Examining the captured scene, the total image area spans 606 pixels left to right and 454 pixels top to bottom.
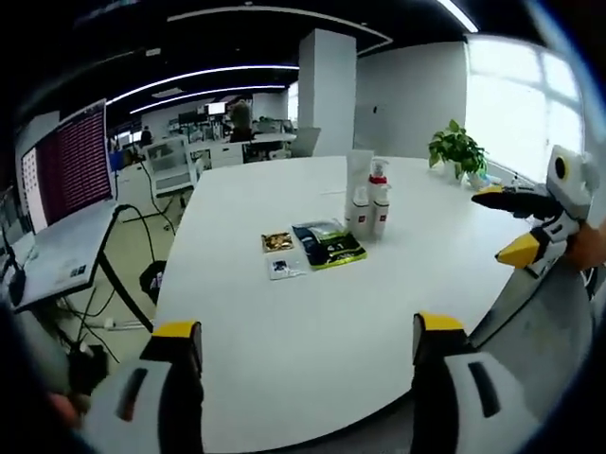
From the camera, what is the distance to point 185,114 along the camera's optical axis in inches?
153.60

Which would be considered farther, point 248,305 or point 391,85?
point 391,85

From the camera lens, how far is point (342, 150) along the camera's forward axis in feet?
9.879

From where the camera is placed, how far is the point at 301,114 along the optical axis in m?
2.953

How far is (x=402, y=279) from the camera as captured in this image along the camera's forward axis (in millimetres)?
318

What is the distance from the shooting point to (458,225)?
0.483 m

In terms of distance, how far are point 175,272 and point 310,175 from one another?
660 mm

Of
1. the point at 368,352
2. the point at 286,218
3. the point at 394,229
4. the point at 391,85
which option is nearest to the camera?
the point at 368,352

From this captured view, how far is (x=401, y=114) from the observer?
2.531 meters

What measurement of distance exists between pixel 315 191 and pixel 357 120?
3.528 m

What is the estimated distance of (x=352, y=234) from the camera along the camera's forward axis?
1.394 feet

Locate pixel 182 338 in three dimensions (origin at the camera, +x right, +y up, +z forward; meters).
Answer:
(-0.059, -0.053, 0.071)

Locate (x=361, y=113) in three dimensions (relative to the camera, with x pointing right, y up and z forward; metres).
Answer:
(1.052, 2.174, 3.283)

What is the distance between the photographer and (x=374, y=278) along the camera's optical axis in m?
0.326

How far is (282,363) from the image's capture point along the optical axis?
0.659ft

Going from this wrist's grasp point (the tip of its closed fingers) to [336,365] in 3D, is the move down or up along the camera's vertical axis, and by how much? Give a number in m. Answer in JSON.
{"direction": "down", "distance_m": 0.116}

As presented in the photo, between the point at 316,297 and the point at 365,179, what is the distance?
0.815ft

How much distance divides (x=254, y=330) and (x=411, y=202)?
0.613 metres

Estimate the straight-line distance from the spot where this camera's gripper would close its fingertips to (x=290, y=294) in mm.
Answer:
184

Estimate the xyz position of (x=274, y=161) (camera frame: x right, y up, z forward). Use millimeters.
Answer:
(-183, 378, 1089)

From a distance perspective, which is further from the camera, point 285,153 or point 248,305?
point 285,153

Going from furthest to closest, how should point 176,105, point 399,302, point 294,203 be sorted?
1. point 176,105
2. point 294,203
3. point 399,302

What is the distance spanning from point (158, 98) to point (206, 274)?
6.146 meters

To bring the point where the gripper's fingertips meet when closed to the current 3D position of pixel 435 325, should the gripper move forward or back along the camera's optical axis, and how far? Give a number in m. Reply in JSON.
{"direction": "back", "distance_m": 0.049}

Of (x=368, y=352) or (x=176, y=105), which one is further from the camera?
(x=176, y=105)

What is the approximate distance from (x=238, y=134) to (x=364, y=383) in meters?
2.694

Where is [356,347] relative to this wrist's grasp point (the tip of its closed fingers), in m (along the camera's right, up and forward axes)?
(0.067, -0.104, 0.094)
